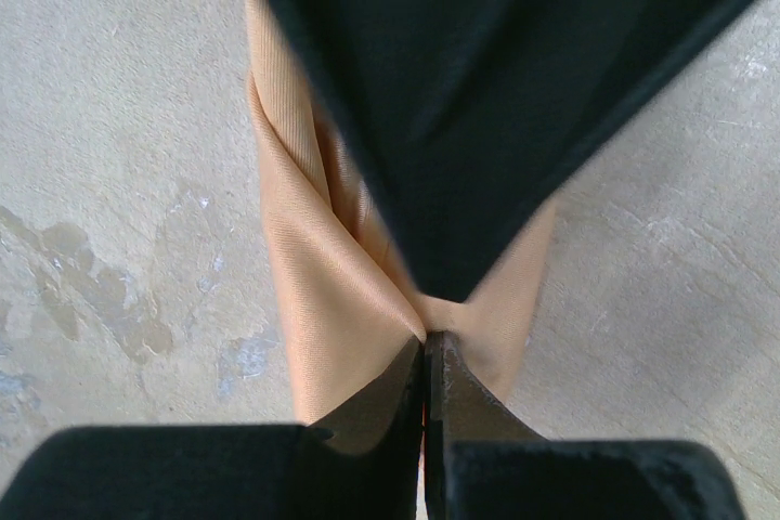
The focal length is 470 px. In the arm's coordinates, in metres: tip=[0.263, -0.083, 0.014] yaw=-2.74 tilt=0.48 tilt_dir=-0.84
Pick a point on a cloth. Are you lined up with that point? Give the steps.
Cloth: pixel (353, 308)
Spot straight below the gripper: (438, 330)
Error right in the picture ≈ -0.022 m
Error up in the picture ≈ 0.015 m
Picture right, in the arm's axes = (cos(yaw), sin(yaw)) = (cos(-2.74), sin(-2.74)) = (-0.920, -0.391)
Picture up, in the arm's axes = (-sin(yaw), cos(yaw)) = (0.391, -0.920)
Move = error right * picture right + error up * picture up = -0.022 * (-0.920, -0.391) + 0.015 * (0.391, -0.920) = (0.026, -0.005) m
New position = tip + move = (0.263, -0.083) + (0.026, -0.005) = (0.289, -0.088) m
Length of the move = sqrt(0.026^2 + (-0.005)^2) = 0.026 m
Lined up (within 0.02 m)? 0.026 >= 0.02, so no
